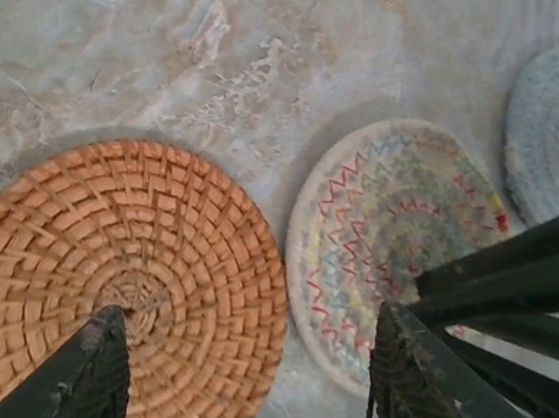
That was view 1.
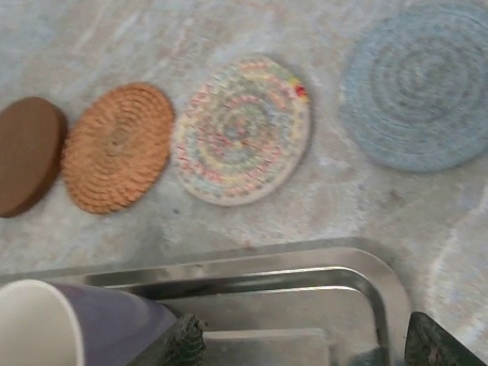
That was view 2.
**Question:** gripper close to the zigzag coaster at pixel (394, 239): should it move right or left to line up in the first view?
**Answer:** Right

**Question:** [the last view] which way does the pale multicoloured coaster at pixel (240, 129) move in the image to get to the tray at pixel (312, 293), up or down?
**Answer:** Down

